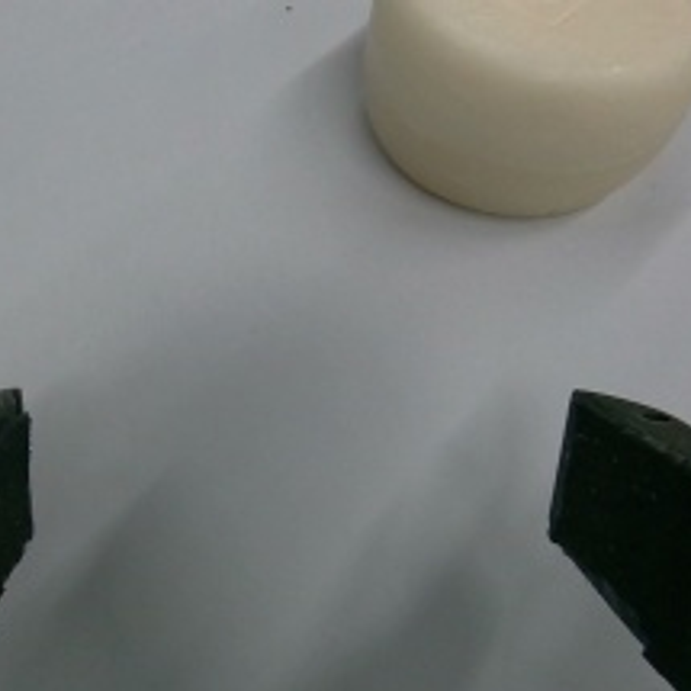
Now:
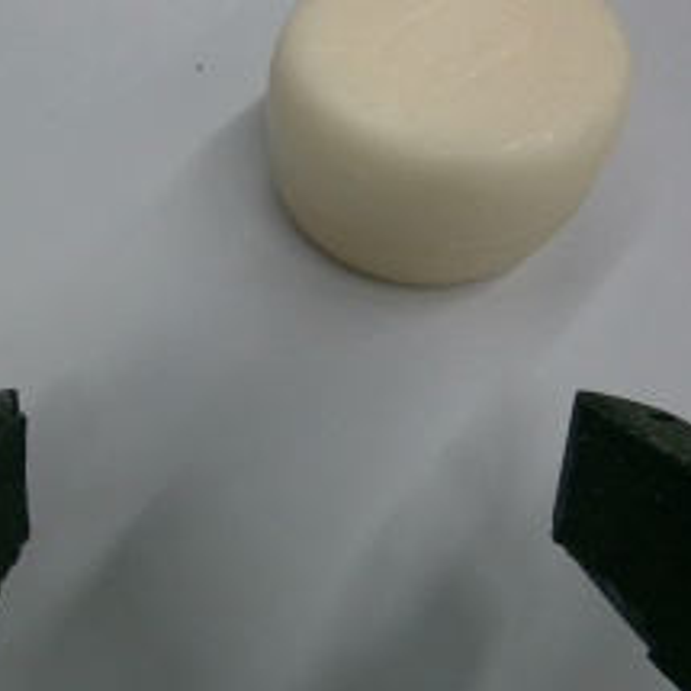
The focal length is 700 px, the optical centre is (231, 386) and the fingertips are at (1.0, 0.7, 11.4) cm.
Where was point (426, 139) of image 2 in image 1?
[535, 60]
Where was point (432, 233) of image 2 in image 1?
[529, 156]
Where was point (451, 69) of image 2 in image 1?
out of view
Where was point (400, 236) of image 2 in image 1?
[496, 159]
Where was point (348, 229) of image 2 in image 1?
[444, 152]
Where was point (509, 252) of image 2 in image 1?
[599, 182]
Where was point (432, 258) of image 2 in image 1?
[524, 184]
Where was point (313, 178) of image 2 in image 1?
[416, 99]
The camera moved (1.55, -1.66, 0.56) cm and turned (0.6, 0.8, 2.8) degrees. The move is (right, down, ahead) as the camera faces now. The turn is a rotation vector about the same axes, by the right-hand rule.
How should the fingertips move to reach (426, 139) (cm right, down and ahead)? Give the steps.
Same point in image 1: (535, 60)
Lens distortion: small
With the camera's turn undone = (535, 60) rotated by (-0.6, -0.8, -2.8) degrees = (506, 57)
Disparity in y = 57 - 139 = -82 px
Pixels from centre = 57 - 386 = -329 px
Depth = (focal length * move down - pixels from centre * move ahead) / disparity = (700 * (-1.66) - (-329) * 0.56) / (-82) = (-1162 - (-184.24)) / (-82) = -977.76 / (-82) = 11.9 cm
Right of the camera = (x - centre x) * depth / focal length = (426 - 231) * 11.9 / 700 = 3.3 cm
Down from the camera = (y - centre y) * depth / focal length = (139 - 386) * 11.9 / 700 = -4.2 cm
Offset = (right, down, depth) - fingertips = (3.3, -4.2, 11.9) - (1.0, 0.7, 11.4) = (2.3, -4.9, 0.5) cm
Would closing now pinch that exact spot? no
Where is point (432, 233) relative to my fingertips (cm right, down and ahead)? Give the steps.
Same point in image 1: (529, 156)
Lens distortion: small
With the camera's turn undone = (529, 156) rotated by (-0.6, -0.8, -2.8) degrees = (505, 151)
Disparity in y = 151 - 233 = -82 px
Pixels from centre = 151 - 386 = -235 px
Depth = (focal length * move down - pixels from centre * move ahead) / disparity = (700 * (-1.66) - (-235) * 0.56) / (-82) = (-1162 - (-131.6)) / (-82) = -1030.4 / (-82) = 12.6 cm
Right of the camera = (x - centre x) * depth / focal length = (432 - 231) * 12.6 / 700 = 3.6 cm
Down from the camera = (y - centre y) * depth / focal length = (233 - 386) * 12.6 / 700 = -2.8 cm
Offset = (right, down, depth) - fingertips = (3.6, -2.8, 12.6) - (1.0, 0.7, 11.4) = (2.6, -3.5, 1.2) cm
Would closing now pinch that exact spot? no
